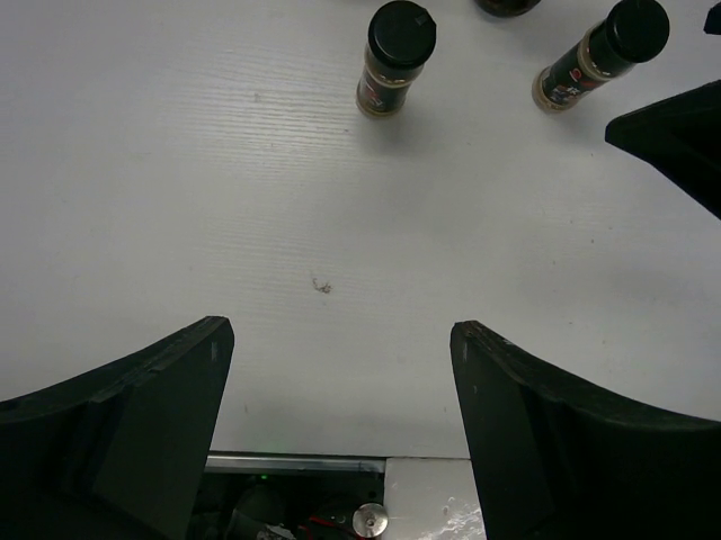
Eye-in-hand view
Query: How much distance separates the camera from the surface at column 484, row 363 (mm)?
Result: 115
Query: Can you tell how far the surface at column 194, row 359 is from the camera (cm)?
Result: 11.4
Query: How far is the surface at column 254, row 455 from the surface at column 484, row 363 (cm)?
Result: 29.6
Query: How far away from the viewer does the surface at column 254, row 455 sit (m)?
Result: 0.358
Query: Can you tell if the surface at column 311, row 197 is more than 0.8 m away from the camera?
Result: No
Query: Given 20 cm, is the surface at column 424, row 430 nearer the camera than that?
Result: No
